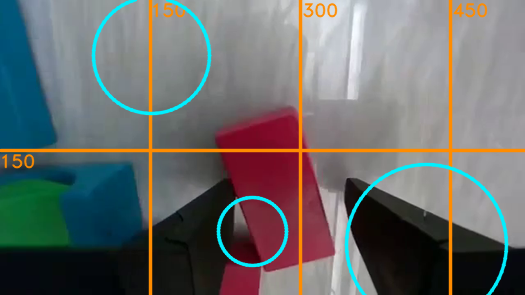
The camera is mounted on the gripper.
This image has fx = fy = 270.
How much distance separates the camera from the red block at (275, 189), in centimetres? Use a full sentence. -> From where the picture was taken, the red block at (275, 189) is about 9.7 cm away.
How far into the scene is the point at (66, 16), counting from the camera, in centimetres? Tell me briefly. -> The point at (66, 16) sits 9.5 cm from the camera.
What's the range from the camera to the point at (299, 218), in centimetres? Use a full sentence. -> In this image, the depth of the point at (299, 218) is roughly 10.0 cm.
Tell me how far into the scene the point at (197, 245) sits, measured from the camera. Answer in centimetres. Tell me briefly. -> The point at (197, 245) is at a depth of 6.6 cm.
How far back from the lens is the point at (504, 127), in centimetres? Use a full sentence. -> The picture puts the point at (504, 127) at a depth of 10.9 cm.
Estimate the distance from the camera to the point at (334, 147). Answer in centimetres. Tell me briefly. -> The point at (334, 147) is at a depth of 11.1 cm.
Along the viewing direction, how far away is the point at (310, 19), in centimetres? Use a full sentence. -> Relative to the camera, the point at (310, 19) sits at a depth of 9.6 cm.
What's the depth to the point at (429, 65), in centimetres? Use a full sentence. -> The point at (429, 65) appears at a camera distance of 10.2 cm.
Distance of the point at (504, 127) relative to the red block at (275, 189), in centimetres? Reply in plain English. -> Straight-line distance, the red block at (275, 189) to the point at (504, 127): 9.8 cm.
